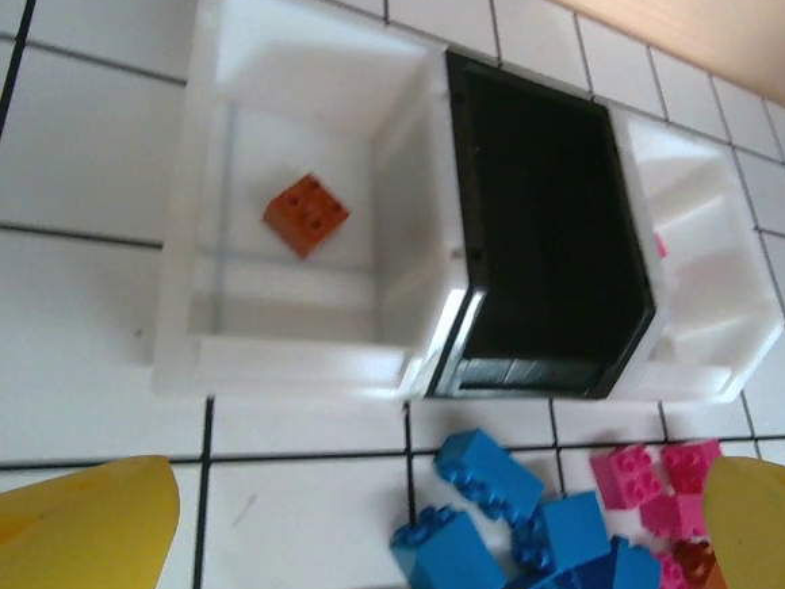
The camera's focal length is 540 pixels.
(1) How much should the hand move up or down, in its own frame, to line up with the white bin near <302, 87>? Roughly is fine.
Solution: Up: 4 cm.
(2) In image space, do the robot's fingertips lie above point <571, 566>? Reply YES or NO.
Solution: YES.
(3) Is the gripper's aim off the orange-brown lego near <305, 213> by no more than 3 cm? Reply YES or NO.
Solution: NO.
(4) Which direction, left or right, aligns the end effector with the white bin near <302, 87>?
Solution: Left.
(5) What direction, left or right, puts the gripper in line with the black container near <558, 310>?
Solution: Right.
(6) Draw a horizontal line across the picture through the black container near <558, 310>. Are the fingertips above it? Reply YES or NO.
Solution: NO.
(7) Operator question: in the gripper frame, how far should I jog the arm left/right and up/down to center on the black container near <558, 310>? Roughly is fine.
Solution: Right: 8 cm, then down: 10 cm.
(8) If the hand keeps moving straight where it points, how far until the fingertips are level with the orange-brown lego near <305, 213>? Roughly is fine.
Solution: 20 cm.
